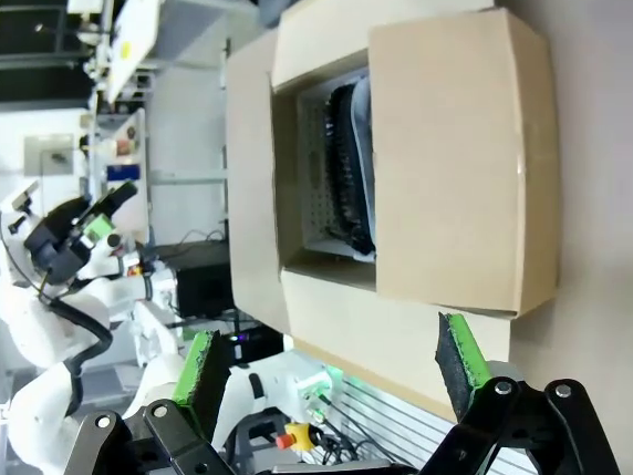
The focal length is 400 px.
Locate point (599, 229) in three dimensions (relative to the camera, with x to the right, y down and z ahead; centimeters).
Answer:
(26.0, -0.8, 30.8)

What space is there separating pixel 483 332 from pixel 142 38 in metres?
1.925

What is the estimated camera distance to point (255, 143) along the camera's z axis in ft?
2.641

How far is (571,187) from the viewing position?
0.328 meters

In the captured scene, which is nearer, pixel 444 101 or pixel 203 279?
pixel 444 101

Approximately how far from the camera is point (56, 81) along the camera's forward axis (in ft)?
12.874

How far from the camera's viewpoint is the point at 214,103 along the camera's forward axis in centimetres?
277.7

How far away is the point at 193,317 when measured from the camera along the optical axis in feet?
5.985

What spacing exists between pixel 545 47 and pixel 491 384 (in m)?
0.352

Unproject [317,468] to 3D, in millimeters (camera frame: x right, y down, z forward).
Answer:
(0, 52, 81)

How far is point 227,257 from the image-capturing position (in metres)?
2.007

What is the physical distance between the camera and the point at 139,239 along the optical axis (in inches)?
67.04

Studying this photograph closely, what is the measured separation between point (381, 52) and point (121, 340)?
4910 millimetres

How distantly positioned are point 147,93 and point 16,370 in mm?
3670

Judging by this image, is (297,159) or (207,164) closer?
(297,159)

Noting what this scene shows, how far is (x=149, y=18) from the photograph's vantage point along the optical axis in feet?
5.088

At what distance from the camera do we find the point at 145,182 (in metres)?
1.621

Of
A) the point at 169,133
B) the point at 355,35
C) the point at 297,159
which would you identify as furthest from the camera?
the point at 169,133

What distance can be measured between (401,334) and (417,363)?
3.4cm

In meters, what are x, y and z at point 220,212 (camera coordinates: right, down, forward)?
(-0.699, -0.186, 2.895)

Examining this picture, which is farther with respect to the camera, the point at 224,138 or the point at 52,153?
the point at 52,153

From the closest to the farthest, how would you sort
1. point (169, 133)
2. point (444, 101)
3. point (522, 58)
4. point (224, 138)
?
point (522, 58) → point (444, 101) → point (224, 138) → point (169, 133)

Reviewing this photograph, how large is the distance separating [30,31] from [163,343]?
4.392 meters
